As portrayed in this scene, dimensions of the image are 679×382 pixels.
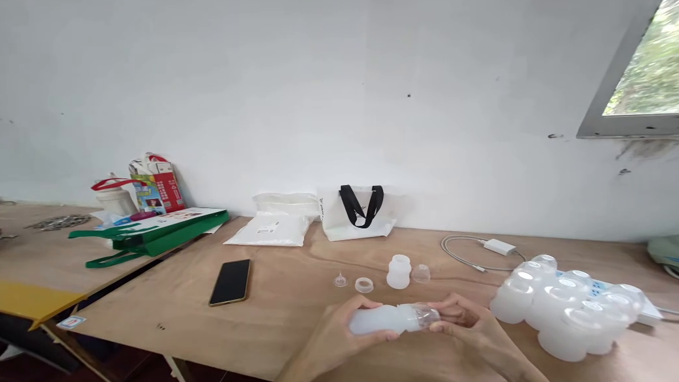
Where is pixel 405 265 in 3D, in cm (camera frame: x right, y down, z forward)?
(15.4, 23.0, 48.8)

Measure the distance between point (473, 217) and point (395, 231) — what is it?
28.5 cm

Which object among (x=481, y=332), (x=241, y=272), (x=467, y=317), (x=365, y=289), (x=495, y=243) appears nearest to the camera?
(x=481, y=332)

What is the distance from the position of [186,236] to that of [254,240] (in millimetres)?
265

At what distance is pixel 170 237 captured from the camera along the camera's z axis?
66.9 cm

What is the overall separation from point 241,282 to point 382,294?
1.146 feet

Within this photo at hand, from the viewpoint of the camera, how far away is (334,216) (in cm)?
68.5

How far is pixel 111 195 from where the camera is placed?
848 mm

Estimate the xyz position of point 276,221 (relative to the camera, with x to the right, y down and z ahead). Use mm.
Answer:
(-239, 153, 778)

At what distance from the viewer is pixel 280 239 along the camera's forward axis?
67.1cm

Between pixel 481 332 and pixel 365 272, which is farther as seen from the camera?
pixel 365 272

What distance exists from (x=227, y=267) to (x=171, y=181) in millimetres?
619

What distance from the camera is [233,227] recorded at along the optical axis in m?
0.836

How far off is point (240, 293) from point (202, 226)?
44.2 centimetres

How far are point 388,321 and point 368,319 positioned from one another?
2.8cm

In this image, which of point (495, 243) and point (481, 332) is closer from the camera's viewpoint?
point (481, 332)

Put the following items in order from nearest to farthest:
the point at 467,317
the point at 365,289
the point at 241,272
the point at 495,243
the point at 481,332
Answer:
the point at 481,332 < the point at 467,317 < the point at 365,289 < the point at 241,272 < the point at 495,243

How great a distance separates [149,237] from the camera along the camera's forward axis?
0.605 m

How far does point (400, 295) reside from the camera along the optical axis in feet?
1.558

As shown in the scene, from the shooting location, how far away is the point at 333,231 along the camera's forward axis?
715 millimetres

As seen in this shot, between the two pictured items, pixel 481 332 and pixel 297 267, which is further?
pixel 297 267

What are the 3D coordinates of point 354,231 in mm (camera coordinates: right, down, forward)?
(52, 186, 712)

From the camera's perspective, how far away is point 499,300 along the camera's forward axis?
0.414 metres
